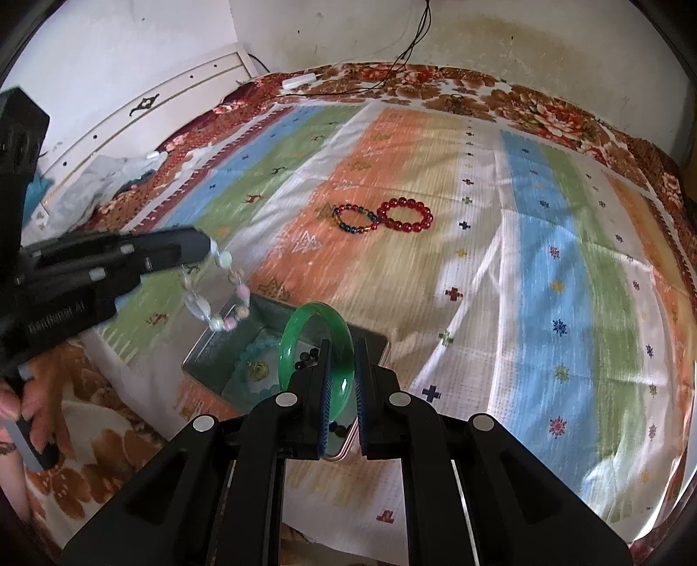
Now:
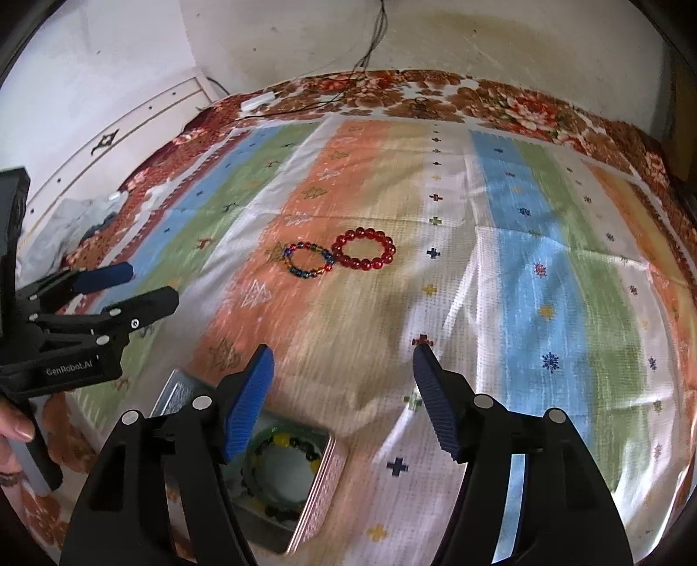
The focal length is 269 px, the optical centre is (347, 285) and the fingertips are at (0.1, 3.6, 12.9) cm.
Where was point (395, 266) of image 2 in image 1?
[432, 232]
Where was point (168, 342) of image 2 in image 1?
[216, 280]
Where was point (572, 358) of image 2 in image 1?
[578, 328]
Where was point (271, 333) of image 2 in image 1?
[321, 276]
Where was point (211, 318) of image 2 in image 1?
[262, 261]
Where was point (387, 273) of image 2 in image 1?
[425, 237]
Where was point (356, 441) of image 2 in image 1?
[396, 369]
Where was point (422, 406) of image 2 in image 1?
[453, 344]
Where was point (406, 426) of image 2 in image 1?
[440, 358]
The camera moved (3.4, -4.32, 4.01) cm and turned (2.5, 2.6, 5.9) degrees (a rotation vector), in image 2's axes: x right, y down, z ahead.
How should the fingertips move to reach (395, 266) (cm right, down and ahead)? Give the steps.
Same point in image 1: (432, 232)
Lens distortion: too large to triangulate
Depth by eye ≈ 30.0 cm
Right of the camera = (x - centre x) * depth / focal length = (395 - 347) * 30.0 / 269 = 5.4 cm
Down from the camera = (y - centre y) * depth / focal length = (266 - 285) * 30.0 / 269 = -2.1 cm
From the fingertips = (right, down, depth) - fingertips = (5.4, -2.1, 30.0) - (0.1, 3.6, 12.9) = (5.3, -5.7, 17.1) cm
Is that point where the fingertips would close? no
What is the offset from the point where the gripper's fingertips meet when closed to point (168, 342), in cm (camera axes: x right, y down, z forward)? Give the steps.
Same point in image 1: (216, 280)
Lens distortion: too large to triangulate
Depth by eye ≈ 26.5 cm
Right of the camera ≈ -21.5 cm
Down from the camera ≈ 6.9 cm
From the fingertips = (right, down, depth) - fingertips = (-21.5, 6.9, 26.5) - (0.1, 3.6, 12.9) = (-21.6, 3.3, 13.6) cm
Is that point where the fingertips would close? no
